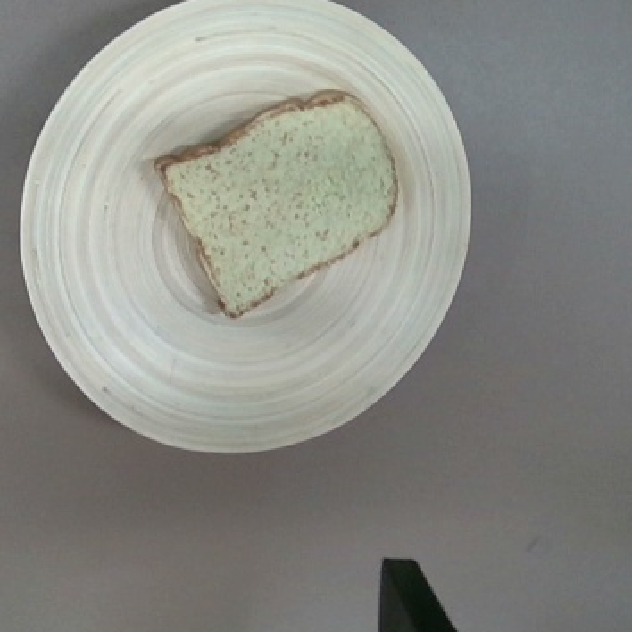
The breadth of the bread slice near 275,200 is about 13.9 centimetres.
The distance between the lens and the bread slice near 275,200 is 45.4 centimetres.
